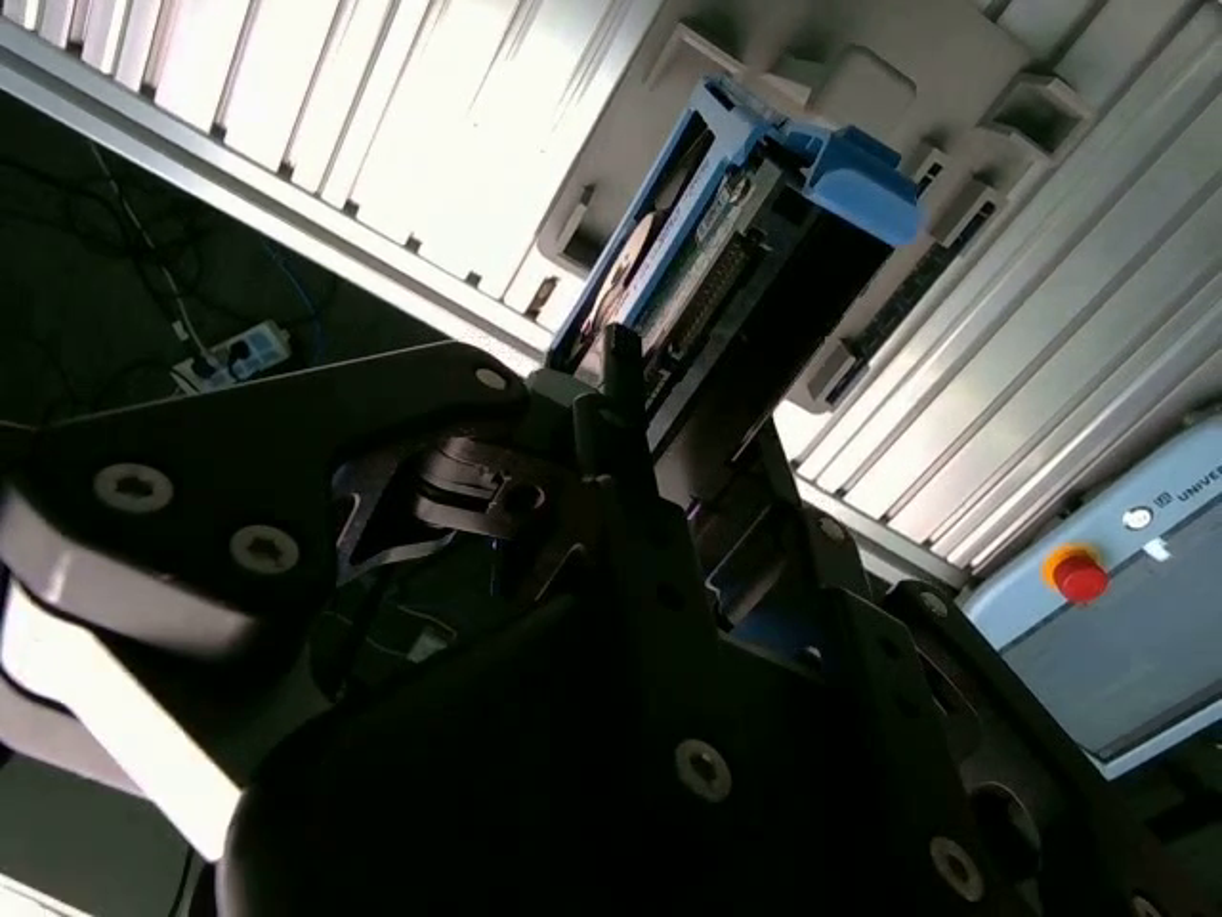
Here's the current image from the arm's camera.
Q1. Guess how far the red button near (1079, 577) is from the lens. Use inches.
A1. 18.6 in

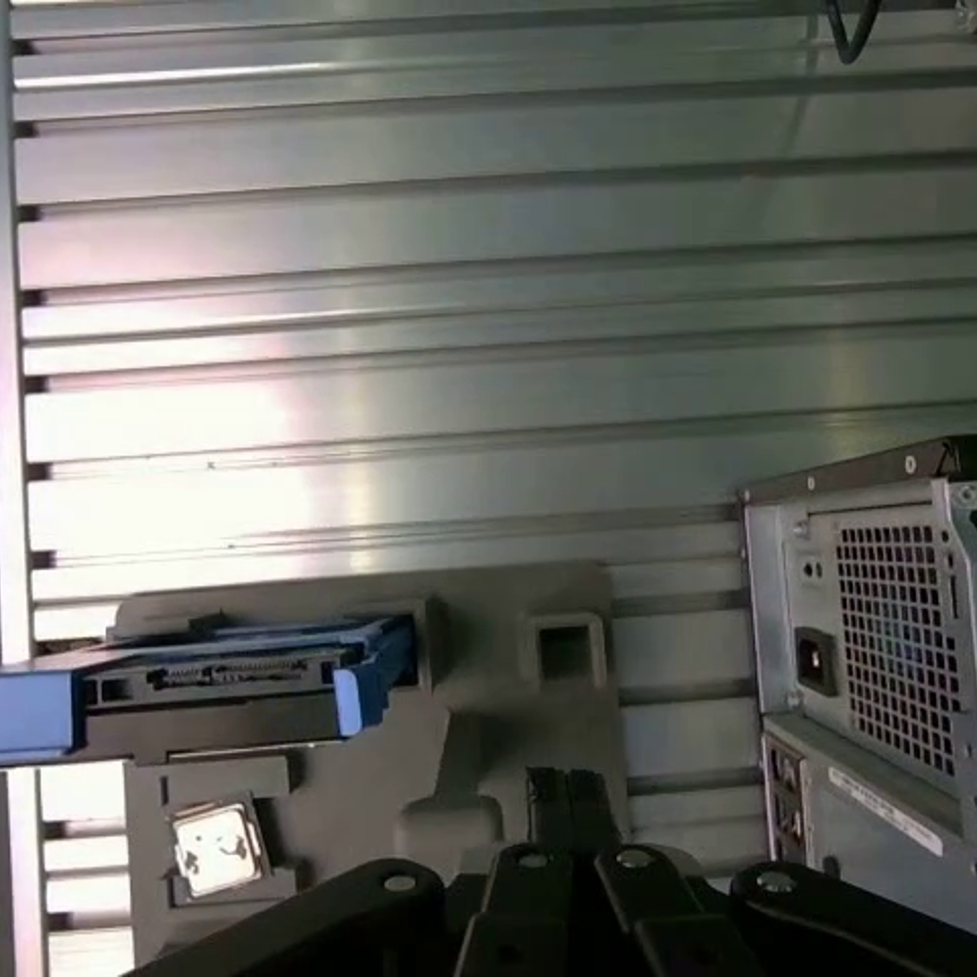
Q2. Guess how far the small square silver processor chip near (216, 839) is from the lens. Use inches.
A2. 13.2 in

